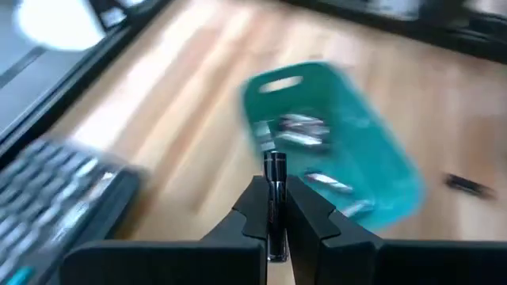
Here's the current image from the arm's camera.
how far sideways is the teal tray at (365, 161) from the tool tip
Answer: 8.6 cm to the right.
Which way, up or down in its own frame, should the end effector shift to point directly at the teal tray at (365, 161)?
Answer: It's down.
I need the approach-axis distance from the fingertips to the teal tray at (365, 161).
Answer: About 11.0 cm, forward only.
